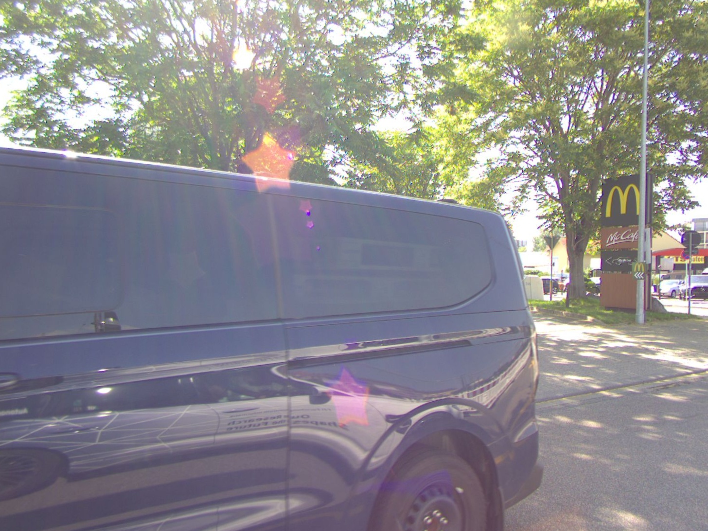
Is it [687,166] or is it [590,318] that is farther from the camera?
[687,166]

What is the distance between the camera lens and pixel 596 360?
851 centimetres

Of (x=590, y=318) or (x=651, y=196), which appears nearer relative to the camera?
(x=590, y=318)

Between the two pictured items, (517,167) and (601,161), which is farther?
(517,167)

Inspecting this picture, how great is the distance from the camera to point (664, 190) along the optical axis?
1751 cm

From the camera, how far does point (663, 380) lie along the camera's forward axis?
25.1 ft

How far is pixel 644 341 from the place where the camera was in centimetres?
1067

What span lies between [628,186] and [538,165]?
284cm

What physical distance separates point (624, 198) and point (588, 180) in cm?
247

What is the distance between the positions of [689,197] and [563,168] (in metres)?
4.04

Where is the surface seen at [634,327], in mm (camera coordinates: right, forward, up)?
(7143, 12671, -1545)

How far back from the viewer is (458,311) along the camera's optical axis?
244 cm

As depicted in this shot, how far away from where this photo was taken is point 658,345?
33.5 feet

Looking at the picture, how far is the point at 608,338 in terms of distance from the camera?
1100 cm

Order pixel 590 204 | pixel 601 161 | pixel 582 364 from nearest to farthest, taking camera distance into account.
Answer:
pixel 582 364
pixel 601 161
pixel 590 204

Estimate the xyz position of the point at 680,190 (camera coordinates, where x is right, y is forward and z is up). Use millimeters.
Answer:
(11134, 17098, 2457)

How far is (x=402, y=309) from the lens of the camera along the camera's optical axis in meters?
2.29

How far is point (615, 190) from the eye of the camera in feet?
53.6

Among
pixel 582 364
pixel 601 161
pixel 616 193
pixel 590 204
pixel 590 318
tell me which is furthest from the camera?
pixel 590 204

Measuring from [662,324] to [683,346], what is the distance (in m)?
3.60

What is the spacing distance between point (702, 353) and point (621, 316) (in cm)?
503

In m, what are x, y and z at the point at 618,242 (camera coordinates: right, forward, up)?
(8.67, 16.28, 0.71)

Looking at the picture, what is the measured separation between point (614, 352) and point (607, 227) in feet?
27.8
